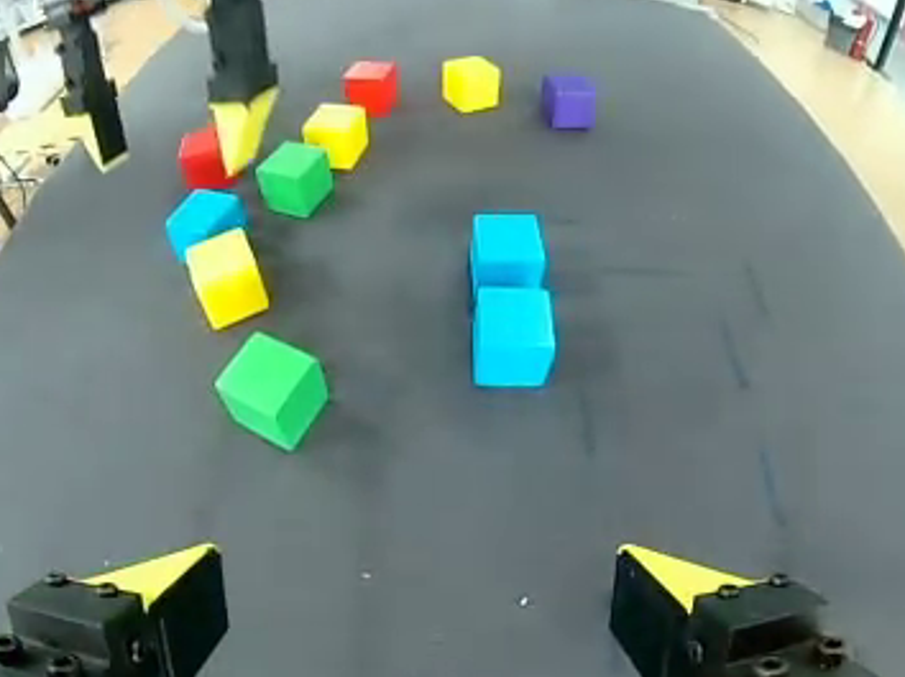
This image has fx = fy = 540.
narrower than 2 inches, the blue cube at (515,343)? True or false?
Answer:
True
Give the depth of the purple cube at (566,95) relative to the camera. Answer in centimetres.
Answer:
32.4 centimetres
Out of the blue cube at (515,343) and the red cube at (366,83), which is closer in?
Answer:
The blue cube
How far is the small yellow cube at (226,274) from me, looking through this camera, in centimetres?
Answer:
22.5 centimetres
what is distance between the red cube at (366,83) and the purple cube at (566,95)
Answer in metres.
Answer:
0.136 metres
